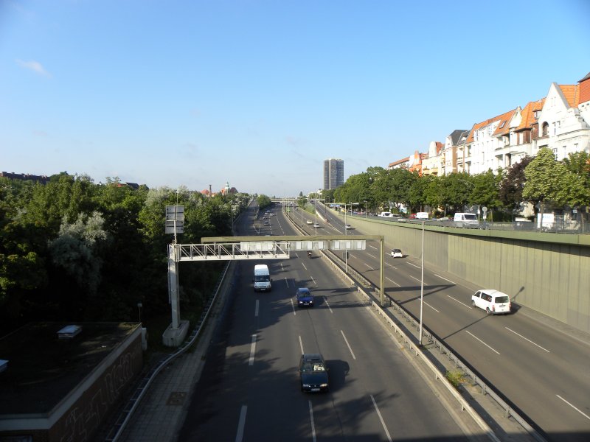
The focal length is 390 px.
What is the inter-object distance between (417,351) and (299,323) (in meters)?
10.8

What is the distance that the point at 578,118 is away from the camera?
145 ft

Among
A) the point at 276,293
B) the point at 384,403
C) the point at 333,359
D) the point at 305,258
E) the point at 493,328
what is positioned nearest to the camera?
the point at 384,403

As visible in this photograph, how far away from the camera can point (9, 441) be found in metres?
13.5

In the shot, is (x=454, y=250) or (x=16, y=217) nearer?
(x=16, y=217)

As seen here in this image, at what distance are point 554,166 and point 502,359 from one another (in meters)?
21.3

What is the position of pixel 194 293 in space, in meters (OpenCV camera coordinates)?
(-9.63, 6.95, 37.44)

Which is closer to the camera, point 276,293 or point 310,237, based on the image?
point 310,237

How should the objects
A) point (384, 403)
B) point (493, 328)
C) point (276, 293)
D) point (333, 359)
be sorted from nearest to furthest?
point (384, 403), point (333, 359), point (493, 328), point (276, 293)

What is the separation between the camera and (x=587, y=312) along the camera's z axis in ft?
90.3

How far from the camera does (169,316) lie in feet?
112

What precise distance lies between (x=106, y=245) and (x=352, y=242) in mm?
20252

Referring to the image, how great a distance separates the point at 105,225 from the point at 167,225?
266 inches

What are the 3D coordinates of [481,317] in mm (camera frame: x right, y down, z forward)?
(15517, 8049, 32469)

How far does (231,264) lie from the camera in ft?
204

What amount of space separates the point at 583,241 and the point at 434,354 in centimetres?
1346

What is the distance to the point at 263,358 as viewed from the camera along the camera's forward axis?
81.9 ft

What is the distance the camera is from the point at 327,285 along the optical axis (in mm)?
46281

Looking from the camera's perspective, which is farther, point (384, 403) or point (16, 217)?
point (16, 217)

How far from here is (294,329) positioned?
99.6ft

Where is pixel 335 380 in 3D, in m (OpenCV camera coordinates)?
(2.24, 8.74, 21.42)

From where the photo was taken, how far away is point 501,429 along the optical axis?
15984 millimetres

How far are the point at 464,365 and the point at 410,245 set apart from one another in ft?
159
